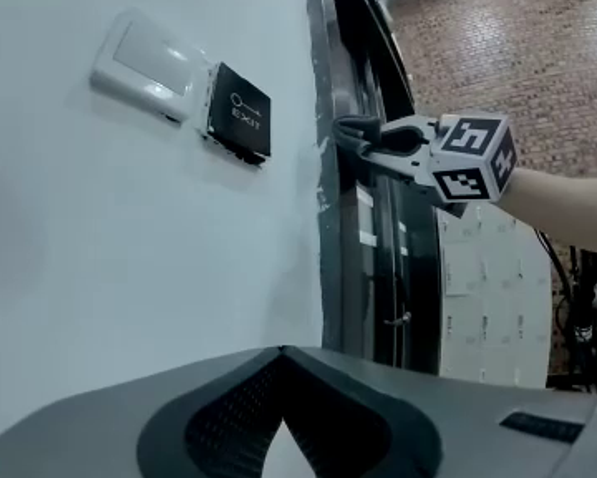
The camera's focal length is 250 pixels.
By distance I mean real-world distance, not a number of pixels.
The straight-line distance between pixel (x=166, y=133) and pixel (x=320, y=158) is 26.6 cm.
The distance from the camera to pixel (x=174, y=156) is 18.5 cm.
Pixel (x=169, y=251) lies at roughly 18.1 cm from the camera.
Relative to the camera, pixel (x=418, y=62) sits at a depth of 255.4 cm.
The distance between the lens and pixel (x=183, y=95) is 18.4 cm.
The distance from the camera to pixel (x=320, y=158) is 39.5 cm.
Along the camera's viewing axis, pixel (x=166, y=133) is 17.8 cm out.
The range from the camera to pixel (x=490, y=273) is 176.2 cm.
